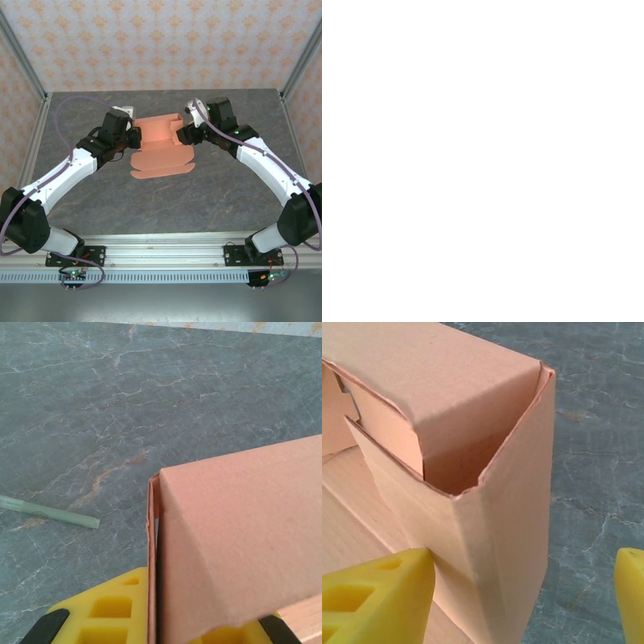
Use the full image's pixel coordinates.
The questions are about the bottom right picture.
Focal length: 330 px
how should the end effector move to reach the paper box at column 463, row 409, relative to itself
Round it.

About 1 inch to the left, 2 inches up and 0 inches back.

